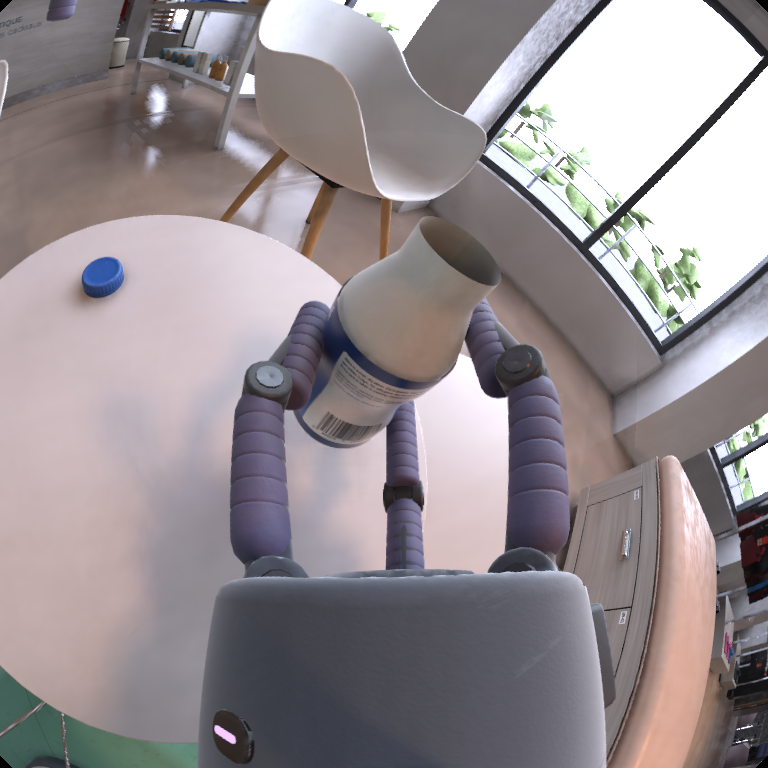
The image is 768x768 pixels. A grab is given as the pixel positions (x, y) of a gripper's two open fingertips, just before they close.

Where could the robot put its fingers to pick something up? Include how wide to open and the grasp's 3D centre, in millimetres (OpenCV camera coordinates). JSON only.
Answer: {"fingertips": [[69, 293], [137, 268]], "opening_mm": 55, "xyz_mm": [-194, -72, 155]}

